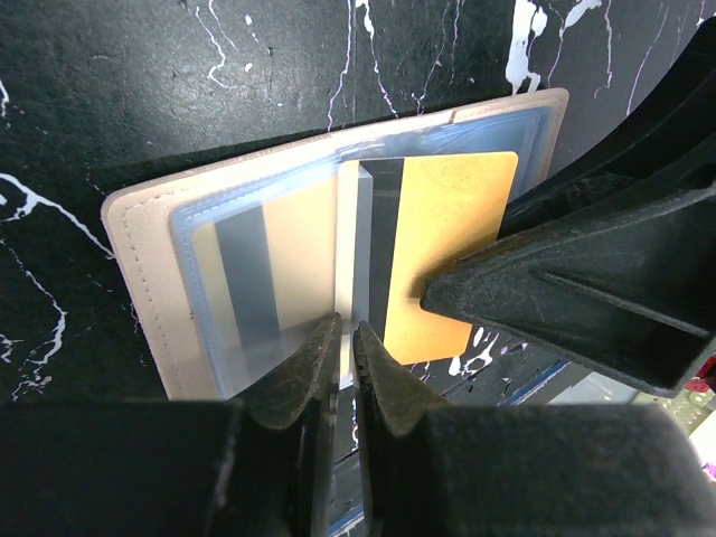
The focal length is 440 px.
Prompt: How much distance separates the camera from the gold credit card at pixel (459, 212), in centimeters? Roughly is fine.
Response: 13 cm

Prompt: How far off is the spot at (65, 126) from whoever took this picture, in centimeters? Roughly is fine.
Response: 8 cm

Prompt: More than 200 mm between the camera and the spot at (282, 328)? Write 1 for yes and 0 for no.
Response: 0

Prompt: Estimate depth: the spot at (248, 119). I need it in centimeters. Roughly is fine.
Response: 10 cm

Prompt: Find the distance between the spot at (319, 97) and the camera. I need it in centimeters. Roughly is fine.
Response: 11 cm

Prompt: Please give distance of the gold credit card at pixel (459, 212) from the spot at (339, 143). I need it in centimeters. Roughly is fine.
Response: 4 cm

